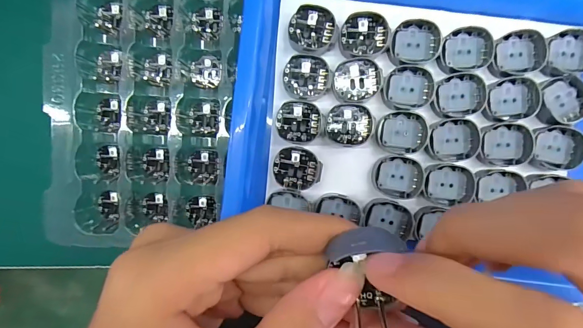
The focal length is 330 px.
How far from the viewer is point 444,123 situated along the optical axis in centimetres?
19.9

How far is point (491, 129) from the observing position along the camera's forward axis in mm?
198

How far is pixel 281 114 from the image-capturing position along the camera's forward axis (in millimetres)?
199

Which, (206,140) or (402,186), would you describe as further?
(206,140)

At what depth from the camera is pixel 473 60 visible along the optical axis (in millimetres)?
197

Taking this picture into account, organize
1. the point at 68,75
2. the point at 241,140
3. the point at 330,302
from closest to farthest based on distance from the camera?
the point at 330,302 → the point at 241,140 → the point at 68,75

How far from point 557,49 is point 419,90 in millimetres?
82

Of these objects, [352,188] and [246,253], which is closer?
[246,253]

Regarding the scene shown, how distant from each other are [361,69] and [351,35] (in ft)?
0.069

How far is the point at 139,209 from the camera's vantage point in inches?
9.27

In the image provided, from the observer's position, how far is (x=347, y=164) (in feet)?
0.684

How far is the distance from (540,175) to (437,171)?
6.1 centimetres

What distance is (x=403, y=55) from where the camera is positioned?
0.199 metres

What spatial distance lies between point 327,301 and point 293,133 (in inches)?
4.35

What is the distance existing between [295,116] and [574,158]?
0.165 metres

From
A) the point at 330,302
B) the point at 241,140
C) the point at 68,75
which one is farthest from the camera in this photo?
the point at 68,75

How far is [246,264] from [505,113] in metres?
0.177

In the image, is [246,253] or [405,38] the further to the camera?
[405,38]

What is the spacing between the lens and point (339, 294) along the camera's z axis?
0.111 m

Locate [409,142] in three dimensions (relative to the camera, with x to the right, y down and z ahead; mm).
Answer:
(71, -13, 201)

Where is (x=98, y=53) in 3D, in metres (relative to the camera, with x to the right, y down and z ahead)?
(-0.132, -0.075, 0.228)

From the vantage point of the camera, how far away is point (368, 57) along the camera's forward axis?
0.196 metres

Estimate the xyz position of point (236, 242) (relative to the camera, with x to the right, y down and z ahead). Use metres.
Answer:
(-0.018, 0.026, 0.110)
